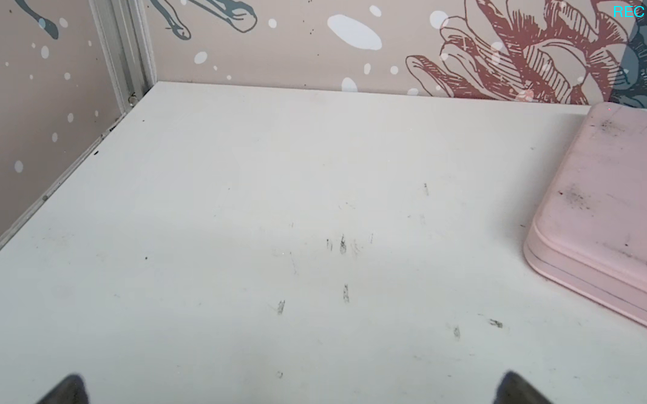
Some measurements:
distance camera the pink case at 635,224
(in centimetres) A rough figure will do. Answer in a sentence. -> From where the picture was taken, the pink case at 635,224 is about 26 centimetres away.
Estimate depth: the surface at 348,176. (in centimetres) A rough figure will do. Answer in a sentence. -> From the viewpoint of this photo, the surface at 348,176 is 34 centimetres away.
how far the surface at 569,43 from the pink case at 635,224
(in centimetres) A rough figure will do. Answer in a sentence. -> The distance from the surface at 569,43 to the pink case at 635,224 is 26 centimetres.
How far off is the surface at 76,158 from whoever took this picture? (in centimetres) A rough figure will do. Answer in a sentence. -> The surface at 76,158 lies at roughly 42 centimetres from the camera.
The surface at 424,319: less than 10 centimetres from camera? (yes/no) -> No.
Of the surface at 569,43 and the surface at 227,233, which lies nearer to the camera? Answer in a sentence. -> Between the surface at 569,43 and the surface at 227,233, the one closer to the camera is the surface at 227,233.
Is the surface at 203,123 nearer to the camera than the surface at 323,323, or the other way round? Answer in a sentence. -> The nearer to the camera, of the surface at 323,323 and the surface at 203,123, is the surface at 323,323.
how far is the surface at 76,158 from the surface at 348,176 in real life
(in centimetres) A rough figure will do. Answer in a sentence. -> Going straight from the surface at 348,176 to the surface at 76,158 covers 31 centimetres.
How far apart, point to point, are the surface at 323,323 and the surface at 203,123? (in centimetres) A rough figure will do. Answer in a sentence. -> The actual distance between the surface at 323,323 and the surface at 203,123 is close to 24 centimetres.
